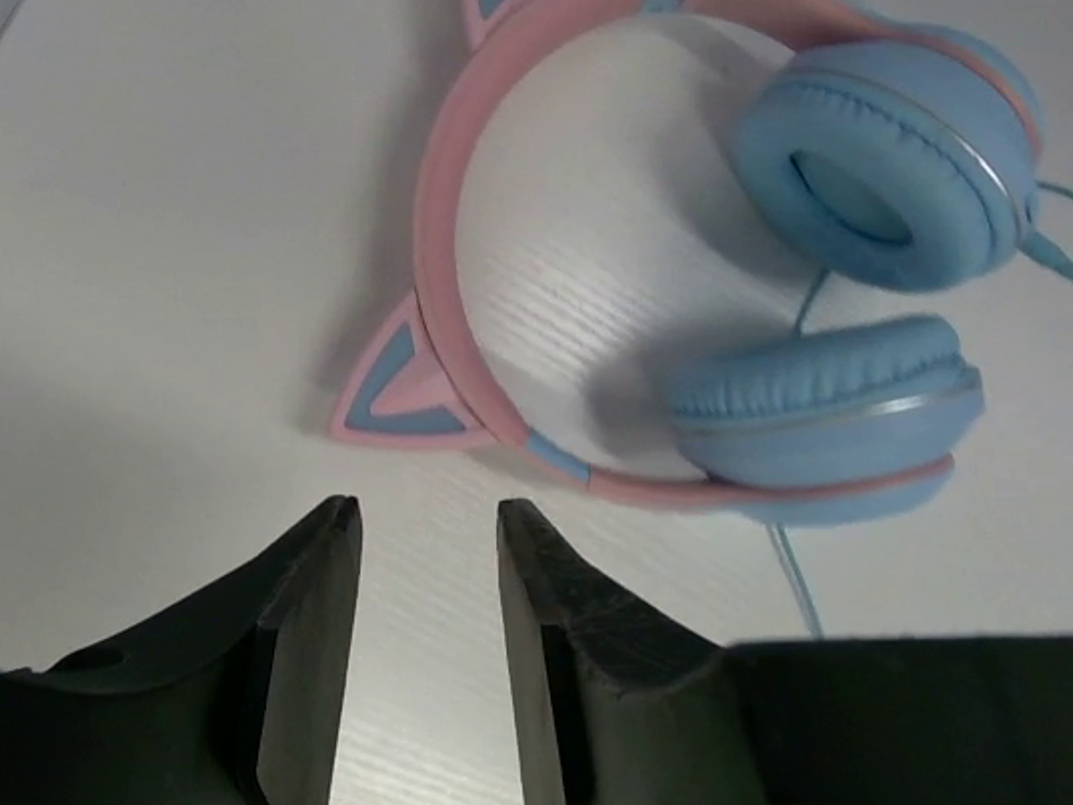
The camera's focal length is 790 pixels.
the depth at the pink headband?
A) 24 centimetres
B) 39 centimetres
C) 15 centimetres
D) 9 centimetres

A) 24 centimetres

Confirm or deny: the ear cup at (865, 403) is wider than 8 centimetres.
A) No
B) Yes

A) No

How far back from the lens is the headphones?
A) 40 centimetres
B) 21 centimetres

B) 21 centimetres

